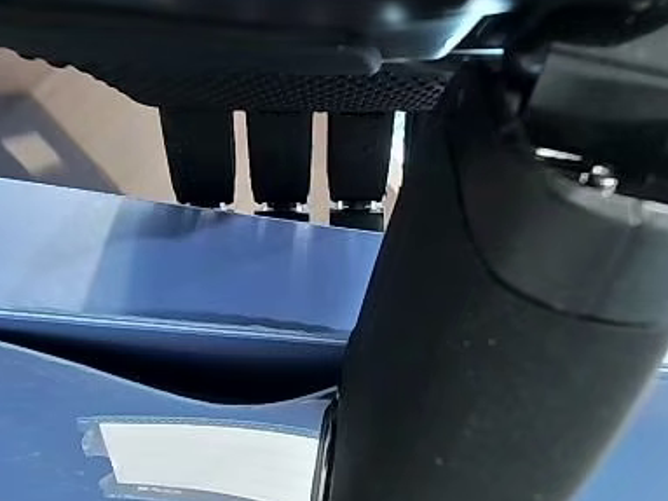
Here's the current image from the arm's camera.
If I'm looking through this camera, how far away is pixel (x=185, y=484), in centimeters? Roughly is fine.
13 cm.
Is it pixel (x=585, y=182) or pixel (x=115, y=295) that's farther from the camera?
Pixel (x=115, y=295).
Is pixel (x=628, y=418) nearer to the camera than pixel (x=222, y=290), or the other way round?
Pixel (x=628, y=418).
